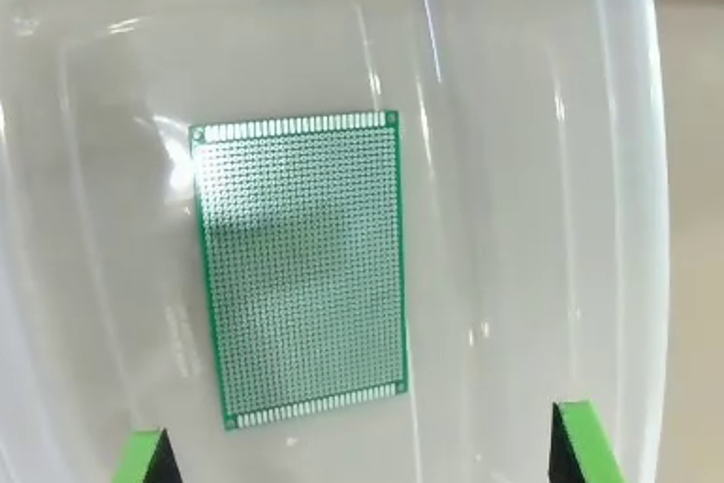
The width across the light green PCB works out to 8 cm.
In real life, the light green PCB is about 12 cm long.
